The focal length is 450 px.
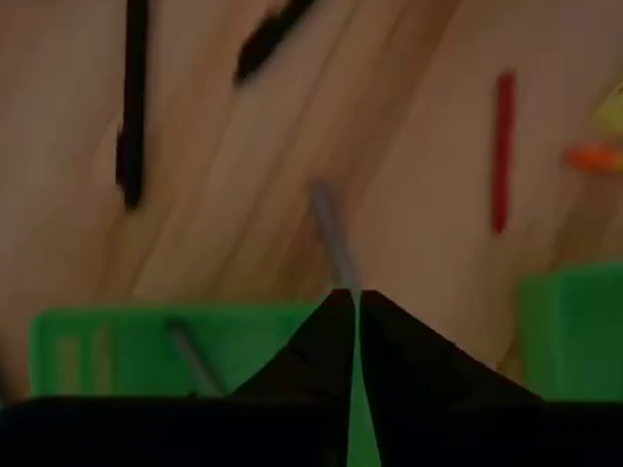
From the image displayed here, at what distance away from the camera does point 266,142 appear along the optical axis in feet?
0.79

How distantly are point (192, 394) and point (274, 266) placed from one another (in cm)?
8.4

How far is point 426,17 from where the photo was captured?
0.24 metres

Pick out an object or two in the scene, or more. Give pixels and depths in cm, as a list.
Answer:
- thin grey stick [331,239]: 24.6 cm
- red crayon [503,149]: 24.3 cm

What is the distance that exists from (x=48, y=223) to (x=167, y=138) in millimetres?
78

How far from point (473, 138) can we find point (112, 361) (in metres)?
0.23

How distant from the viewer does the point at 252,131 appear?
24.1cm

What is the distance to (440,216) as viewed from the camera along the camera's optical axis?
24.7 cm

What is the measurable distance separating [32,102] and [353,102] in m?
0.17

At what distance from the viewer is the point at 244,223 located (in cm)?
24.4

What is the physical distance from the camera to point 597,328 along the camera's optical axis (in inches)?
9.91

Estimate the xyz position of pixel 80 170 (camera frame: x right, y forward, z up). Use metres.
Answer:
(-0.123, 0.240, 0.034)

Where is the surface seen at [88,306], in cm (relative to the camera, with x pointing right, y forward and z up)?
(-12.1, 24.5, -4.0)

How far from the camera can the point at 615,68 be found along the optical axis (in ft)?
0.80

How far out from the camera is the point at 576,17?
0.795ft
